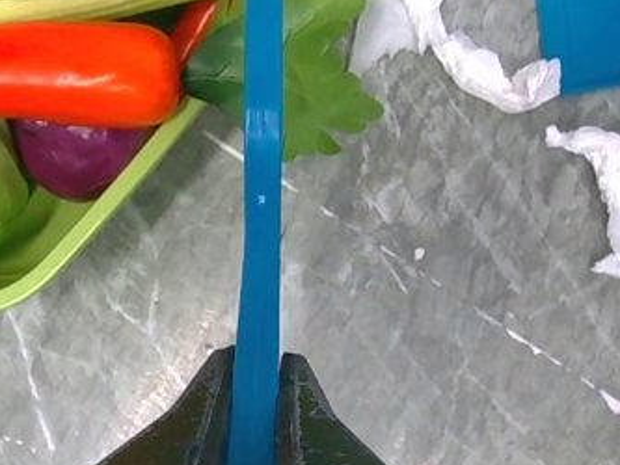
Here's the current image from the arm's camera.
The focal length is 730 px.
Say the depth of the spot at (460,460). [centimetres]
About 39.8cm.
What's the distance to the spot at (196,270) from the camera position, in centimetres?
About 40.4cm.
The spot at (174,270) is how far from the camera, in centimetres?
About 40.3cm.
